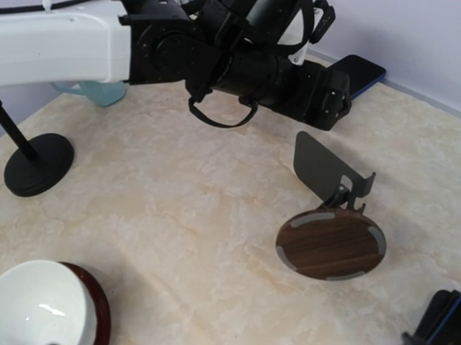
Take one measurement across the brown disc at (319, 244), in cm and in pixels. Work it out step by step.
Actual size ≈ 9.3 cm
Edge pixels: (276, 244), (386, 244)
Size in the image = 386 - 276 = 110 px
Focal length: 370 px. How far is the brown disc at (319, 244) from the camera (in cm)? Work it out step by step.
Distance = focal length * actual size / size in the image = 370 * 9.3 / 110 = 31.3 cm
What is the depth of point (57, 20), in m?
0.236
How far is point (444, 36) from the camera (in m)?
0.414
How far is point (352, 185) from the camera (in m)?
0.333
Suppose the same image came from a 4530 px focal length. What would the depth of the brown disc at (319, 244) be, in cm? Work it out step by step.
Distance = focal length * actual size / size in the image = 4530 * 9.3 / 110 = 383.0 cm
